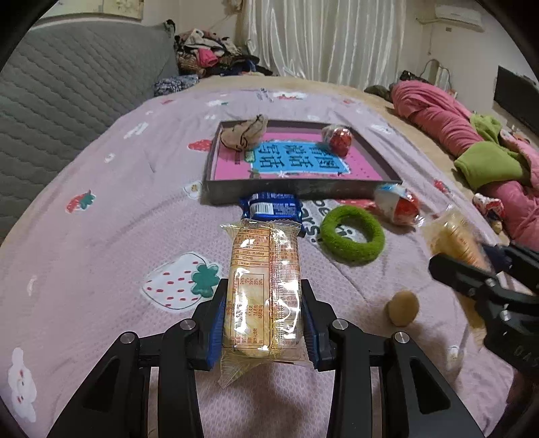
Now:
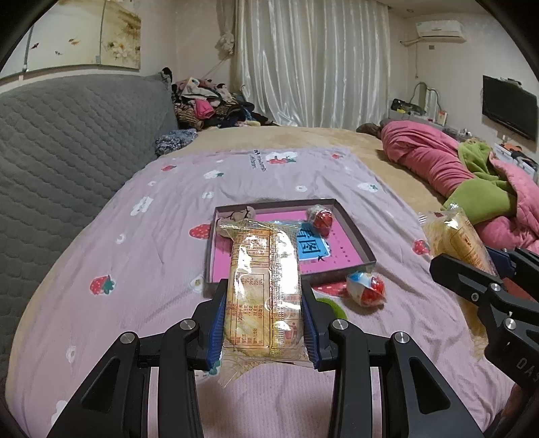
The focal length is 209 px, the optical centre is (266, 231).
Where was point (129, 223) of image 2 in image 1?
[121, 145]
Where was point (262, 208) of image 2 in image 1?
[272, 126]
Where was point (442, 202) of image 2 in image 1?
[453, 160]
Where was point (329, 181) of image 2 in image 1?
[342, 116]
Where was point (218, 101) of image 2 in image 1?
[222, 51]
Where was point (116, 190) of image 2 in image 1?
[110, 125]
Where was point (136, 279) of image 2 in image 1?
[120, 190]
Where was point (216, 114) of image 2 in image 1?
[220, 63]
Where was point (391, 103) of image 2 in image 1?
[401, 74]
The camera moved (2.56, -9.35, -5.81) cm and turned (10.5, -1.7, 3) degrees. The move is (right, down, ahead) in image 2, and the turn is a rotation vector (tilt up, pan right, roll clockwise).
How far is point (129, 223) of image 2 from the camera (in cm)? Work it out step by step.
In image 1: (121, 145)
Lens distortion: too large to triangulate
Depth: about 47.3 cm
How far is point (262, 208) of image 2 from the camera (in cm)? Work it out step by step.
In image 1: (272, 126)
Lens distortion: too large to triangulate
Depth: about 50.3 cm
